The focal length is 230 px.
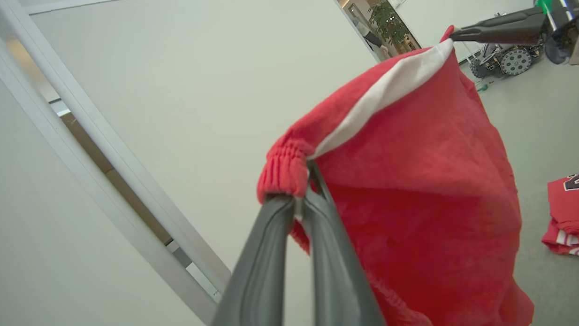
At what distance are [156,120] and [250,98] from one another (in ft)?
0.69

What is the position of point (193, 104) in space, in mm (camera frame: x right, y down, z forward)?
(-204, -124, 478)

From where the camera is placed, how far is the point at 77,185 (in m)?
0.36

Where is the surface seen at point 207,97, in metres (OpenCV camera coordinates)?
(-0.181, -0.145, 0.496)

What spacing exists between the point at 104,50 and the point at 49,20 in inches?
3.64

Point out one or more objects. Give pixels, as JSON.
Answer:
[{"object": "garment", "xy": [413, 189]}, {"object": "wheeled machine", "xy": [505, 59]}]

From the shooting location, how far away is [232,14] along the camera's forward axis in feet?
1.89

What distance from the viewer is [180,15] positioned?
19.67 inches

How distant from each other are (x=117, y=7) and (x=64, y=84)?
0.21m

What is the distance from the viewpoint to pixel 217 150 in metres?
0.48

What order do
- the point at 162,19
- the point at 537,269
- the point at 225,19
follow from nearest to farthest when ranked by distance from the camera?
1. the point at 537,269
2. the point at 162,19
3. the point at 225,19

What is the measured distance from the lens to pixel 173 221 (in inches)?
15.78

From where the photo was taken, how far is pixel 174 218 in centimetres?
40.2

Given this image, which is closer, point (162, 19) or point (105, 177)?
point (105, 177)

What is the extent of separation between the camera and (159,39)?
466 mm

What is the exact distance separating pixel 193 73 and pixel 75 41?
0.20m

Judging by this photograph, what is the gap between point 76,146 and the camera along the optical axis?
34.1 cm

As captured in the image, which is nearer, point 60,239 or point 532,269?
point 60,239
